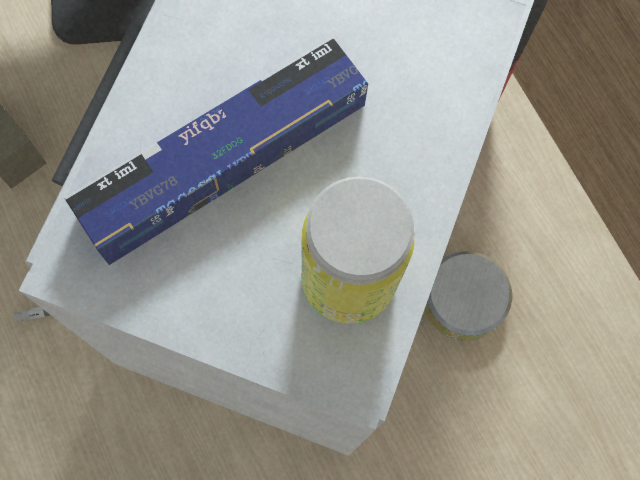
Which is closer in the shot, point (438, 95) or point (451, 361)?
point (438, 95)

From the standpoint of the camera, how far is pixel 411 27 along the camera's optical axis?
0.635m

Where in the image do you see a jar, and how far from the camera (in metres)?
[355, 249], 0.468 metres

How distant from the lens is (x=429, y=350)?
34.86 inches

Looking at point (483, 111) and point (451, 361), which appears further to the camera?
point (451, 361)

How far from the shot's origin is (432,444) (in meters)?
0.859

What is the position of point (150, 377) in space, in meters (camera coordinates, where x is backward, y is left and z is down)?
(-0.865, 0.165, 0.134)

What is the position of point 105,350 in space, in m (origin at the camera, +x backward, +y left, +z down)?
(-0.763, 0.184, 0.095)

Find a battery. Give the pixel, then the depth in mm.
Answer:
[30, 314], 876 mm

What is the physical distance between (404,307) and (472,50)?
194mm

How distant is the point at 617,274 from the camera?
0.912m

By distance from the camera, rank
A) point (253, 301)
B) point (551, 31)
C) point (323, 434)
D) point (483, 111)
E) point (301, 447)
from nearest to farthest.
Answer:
point (253, 301) < point (483, 111) < point (323, 434) < point (301, 447) < point (551, 31)

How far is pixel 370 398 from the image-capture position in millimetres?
559

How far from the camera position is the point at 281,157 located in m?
0.603

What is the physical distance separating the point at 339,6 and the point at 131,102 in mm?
164

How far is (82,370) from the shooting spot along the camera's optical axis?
87.2 cm

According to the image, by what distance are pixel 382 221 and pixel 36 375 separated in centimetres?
52.4

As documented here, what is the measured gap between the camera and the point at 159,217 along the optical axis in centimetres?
56.1

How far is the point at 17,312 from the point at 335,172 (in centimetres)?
43.1
